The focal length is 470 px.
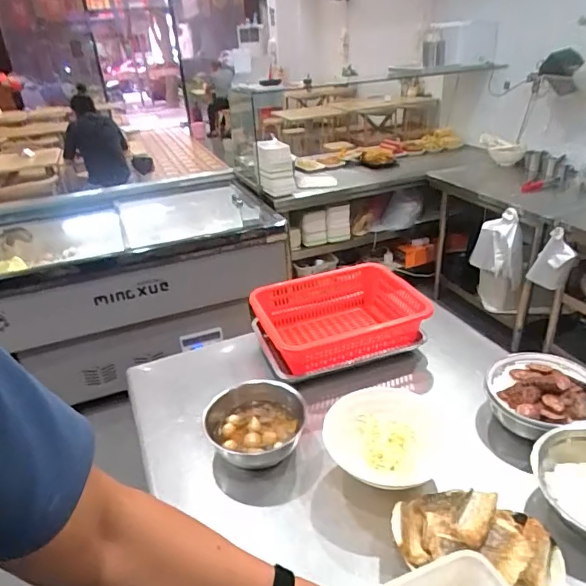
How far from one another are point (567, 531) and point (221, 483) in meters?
0.573

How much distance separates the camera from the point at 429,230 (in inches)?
108.47

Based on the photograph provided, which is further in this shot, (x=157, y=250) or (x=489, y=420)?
(x=157, y=250)

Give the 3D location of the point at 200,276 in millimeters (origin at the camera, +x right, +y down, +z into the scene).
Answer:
(-385, -71, 1958)

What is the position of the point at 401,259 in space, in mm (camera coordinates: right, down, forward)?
(668, -210, 2904)

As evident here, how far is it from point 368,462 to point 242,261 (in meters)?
1.219

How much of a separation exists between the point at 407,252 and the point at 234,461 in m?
2.247

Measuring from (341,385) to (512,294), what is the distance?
150.0 centimetres

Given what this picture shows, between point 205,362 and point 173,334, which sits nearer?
point 205,362

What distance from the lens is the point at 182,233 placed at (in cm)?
274.6

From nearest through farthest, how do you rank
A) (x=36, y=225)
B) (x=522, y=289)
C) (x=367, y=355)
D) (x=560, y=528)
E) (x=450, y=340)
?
(x=560, y=528) < (x=367, y=355) < (x=450, y=340) < (x=522, y=289) < (x=36, y=225)

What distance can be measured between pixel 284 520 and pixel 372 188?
2.067m

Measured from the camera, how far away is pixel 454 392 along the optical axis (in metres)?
1.040

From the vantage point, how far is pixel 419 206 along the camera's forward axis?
2630 mm

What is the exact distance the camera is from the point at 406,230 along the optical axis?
275.6 centimetres

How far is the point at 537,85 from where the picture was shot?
7.194ft

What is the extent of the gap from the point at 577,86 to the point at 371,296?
1.550 m

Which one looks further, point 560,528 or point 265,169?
point 265,169

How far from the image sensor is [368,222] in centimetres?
271.5

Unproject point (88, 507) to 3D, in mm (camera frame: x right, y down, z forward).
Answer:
(-170, 179, 394)

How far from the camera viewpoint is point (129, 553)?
0.400 m

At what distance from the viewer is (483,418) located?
940mm

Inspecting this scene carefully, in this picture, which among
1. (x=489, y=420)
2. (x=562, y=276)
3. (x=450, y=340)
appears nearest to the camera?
(x=489, y=420)
